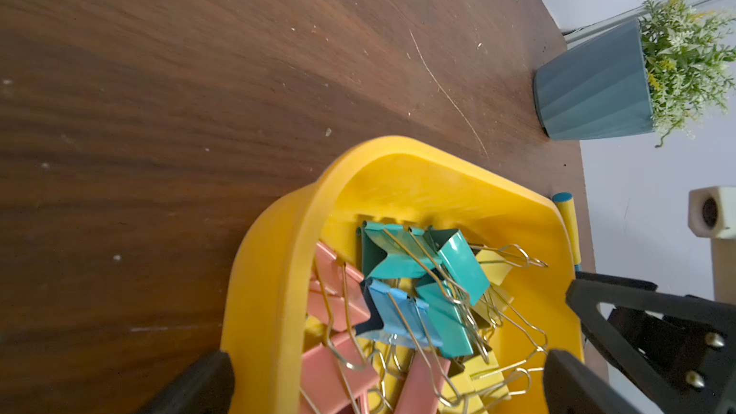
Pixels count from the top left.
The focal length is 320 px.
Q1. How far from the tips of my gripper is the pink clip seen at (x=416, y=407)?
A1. 10.1 cm

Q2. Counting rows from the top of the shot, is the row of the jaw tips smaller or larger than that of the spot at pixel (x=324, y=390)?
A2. smaller

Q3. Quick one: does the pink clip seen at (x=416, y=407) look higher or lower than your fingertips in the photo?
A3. lower

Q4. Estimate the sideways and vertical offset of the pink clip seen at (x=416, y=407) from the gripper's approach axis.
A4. 1.7 cm to the right, then 9.2 cm down

